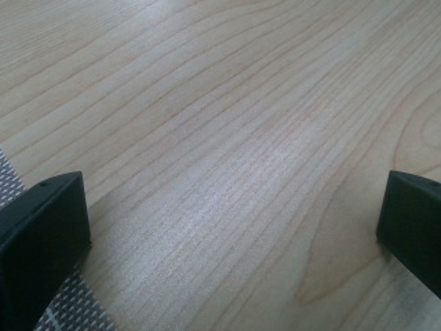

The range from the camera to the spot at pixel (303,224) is 10.0 centimetres.
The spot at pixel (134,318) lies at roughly 8.4 centimetres from the camera.
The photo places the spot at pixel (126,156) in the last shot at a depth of 10.6 centimetres.
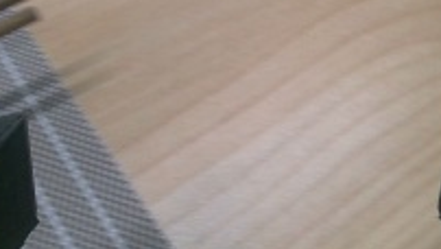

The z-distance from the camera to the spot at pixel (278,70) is 17.5 centimetres.
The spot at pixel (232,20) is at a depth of 18.4 centimetres.
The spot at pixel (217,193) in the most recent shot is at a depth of 15.1 centimetres.
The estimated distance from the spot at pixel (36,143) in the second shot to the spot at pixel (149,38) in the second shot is 5.7 centimetres.
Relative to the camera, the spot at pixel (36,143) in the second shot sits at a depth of 15.3 centimetres.
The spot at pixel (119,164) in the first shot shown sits 10.5 centimetres from the camera.
